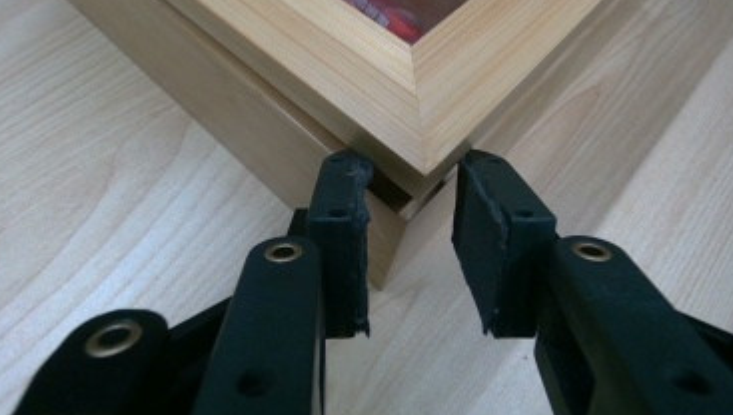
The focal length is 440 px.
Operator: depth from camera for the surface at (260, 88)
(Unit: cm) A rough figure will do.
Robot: 11 cm
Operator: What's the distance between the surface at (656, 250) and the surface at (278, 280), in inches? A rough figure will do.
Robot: 7 in
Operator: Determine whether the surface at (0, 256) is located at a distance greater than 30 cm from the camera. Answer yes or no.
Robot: no
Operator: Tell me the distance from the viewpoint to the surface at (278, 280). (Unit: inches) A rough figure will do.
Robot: 3 in
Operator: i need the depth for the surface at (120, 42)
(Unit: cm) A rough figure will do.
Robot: 20 cm
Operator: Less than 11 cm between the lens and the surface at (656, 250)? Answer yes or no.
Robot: no
